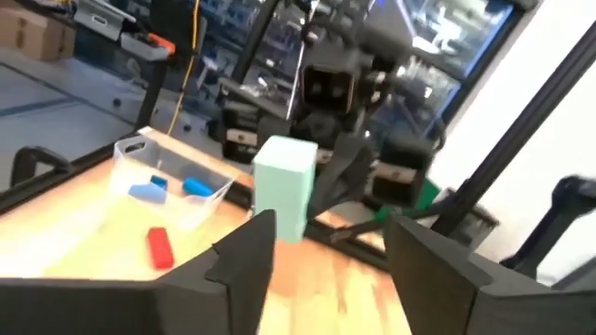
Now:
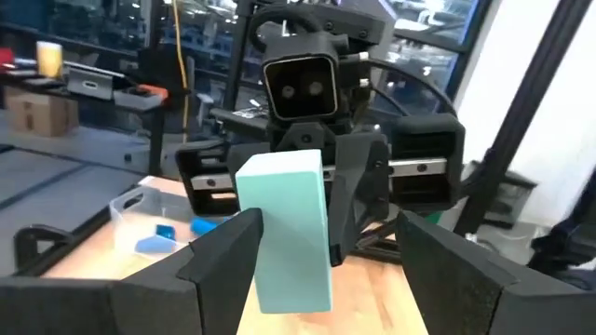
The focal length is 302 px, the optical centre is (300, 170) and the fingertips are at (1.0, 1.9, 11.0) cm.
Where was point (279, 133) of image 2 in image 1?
[300, 116]
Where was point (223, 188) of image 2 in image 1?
[248, 144]
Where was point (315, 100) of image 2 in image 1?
[334, 99]
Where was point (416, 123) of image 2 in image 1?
[403, 143]
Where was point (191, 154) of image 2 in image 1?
[233, 112]
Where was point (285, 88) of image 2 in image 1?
[315, 84]
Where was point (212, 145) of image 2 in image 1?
[249, 111]
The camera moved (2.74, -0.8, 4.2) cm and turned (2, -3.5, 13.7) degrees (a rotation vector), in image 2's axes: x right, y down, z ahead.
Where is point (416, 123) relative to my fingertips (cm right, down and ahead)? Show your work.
Same point in image 1: (403, 143)
Lens distortion: small
Without the rotation = (403, 143) rotated by (-2, 3.5, -13.7) degrees = (415, 127)
Disparity in y = 127 - 123 = 4 px, too small to triangulate
Estimated depth ~ 19.0 cm
Right of the camera = (x - centre x) * depth / focal length = (416 - 300) * 19.0 / 302 = 7.3 cm
Down from the camera = (y - centre y) * depth / focal length = (123 - 170) * 19.0 / 302 = -3.0 cm
From the fingertips = (right, down, depth) - fingertips = (7.3, -3.0, 19.0) - (1.0, 1.9, 11.0) = (6.3, -4.9, 8.0) cm
If I closed now, would that point be between the fingertips? no
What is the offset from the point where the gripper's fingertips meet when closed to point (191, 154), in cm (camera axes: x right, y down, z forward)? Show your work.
Same point in image 1: (233, 112)
Lens distortion: small
Without the rotation = (233, 112) rotated by (-2, 3.5, -13.7) degrees = (242, 138)
Disparity in x = 242 - 191 = 51 px
Pixels from centre = 242 - 300 = -58 px
Depth = (focal length * move right - pixels from centre * move ahead) / disparity = (302 * 2.74 - (-58) * 4.2) / 51 = (827.48 - (-243.6)) / 51 = 1071.08 / 51 = 21.0 cm
Right of the camera = (x - centre x) * depth / focal length = (191 - 300) * 21.0 / 302 = -7.6 cm
Down from the camera = (y - centre y) * depth / focal length = (154 - 170) * 21.0 / 302 = -1.1 cm
From the fingertips = (right, down, depth) - fingertips = (-7.6, -1.1, 21.0) - (1.0, 1.9, 11.0) = (-8.6, -3.0, 10.0) cm
If I closed now, would that point be between the fingertips? no
